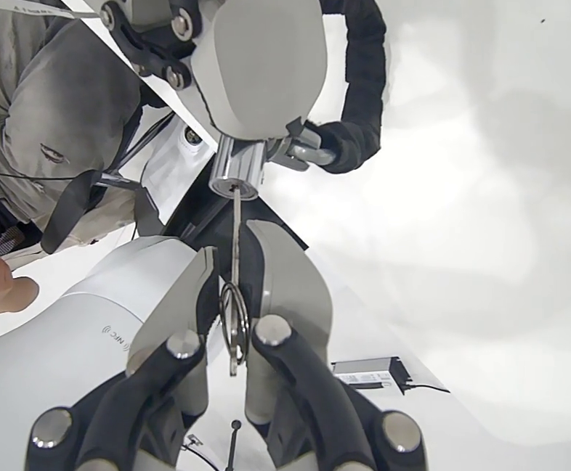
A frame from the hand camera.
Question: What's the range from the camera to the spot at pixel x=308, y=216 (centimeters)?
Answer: 44.4 cm

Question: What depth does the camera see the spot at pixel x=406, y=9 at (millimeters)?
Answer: 306 mm

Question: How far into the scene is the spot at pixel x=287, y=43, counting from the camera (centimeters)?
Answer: 11.7 cm

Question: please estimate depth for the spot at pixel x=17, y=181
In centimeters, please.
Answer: 69.0 cm

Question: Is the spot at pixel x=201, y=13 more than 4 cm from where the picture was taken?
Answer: Yes

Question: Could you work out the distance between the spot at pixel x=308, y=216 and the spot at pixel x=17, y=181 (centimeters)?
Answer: 67.3 cm

